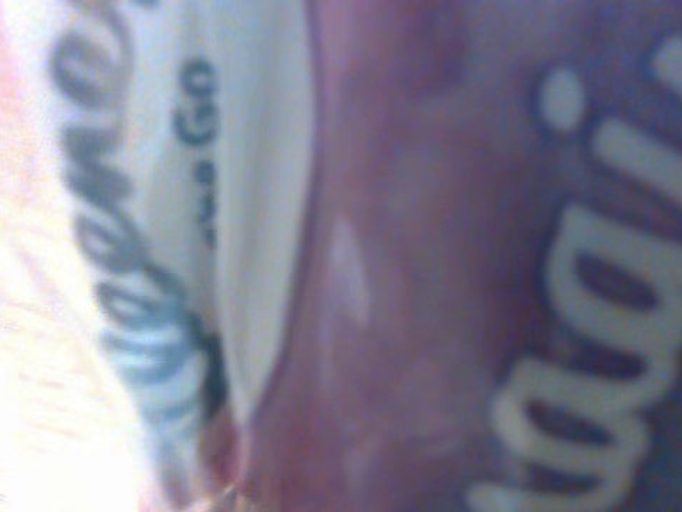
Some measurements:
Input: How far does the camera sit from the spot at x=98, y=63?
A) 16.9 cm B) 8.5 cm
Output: B)
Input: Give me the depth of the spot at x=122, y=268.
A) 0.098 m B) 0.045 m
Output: A)
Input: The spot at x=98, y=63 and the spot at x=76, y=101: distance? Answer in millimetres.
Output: 9 mm
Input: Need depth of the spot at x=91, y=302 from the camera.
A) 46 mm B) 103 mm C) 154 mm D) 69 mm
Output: B)
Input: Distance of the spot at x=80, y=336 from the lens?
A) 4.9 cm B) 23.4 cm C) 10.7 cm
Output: C)
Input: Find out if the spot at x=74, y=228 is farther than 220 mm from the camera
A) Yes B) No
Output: B)
